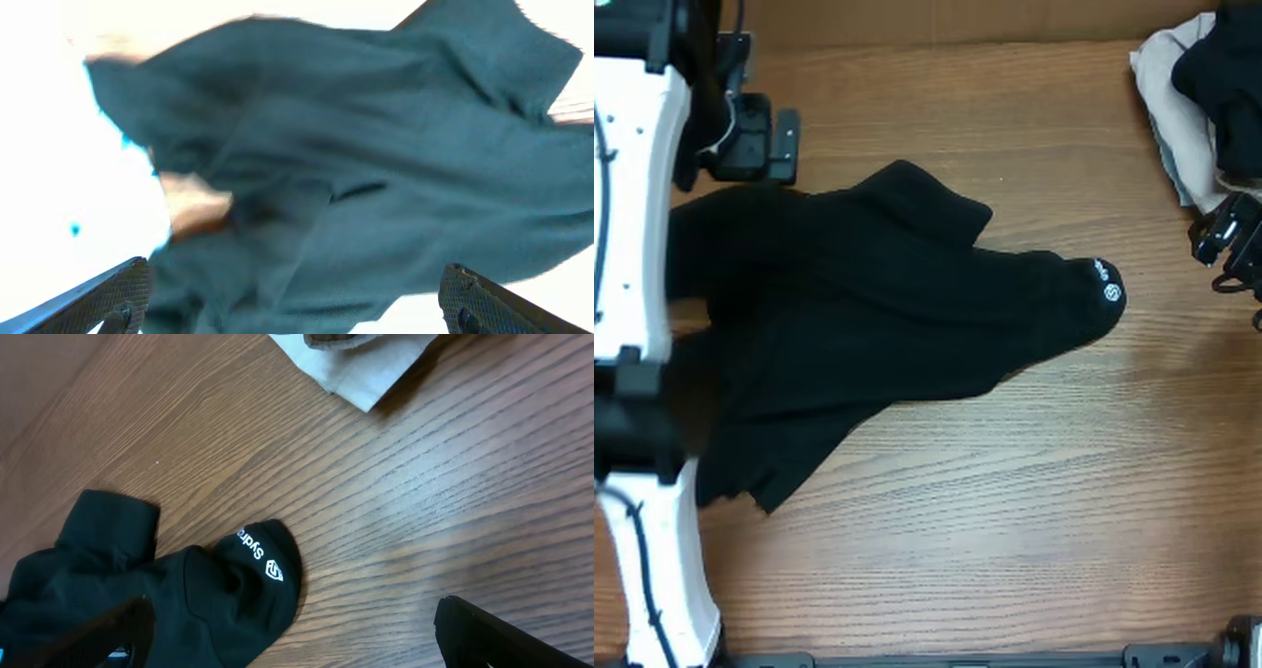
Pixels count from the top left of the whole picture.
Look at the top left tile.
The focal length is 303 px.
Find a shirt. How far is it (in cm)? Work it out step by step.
Position in the image: (372, 167)
Edge pixels: (327, 27), (387, 307)
Span in pixels = sqrt((387 - 327)^2 + (307 - 27)^2) = 286 px
True span: about 30.4 cm
Depth = focal length * true span / span in pixels = 303 * 30.4 / 286 = 32.2 cm
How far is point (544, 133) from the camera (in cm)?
29.5
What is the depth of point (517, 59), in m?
0.28
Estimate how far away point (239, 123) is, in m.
0.29
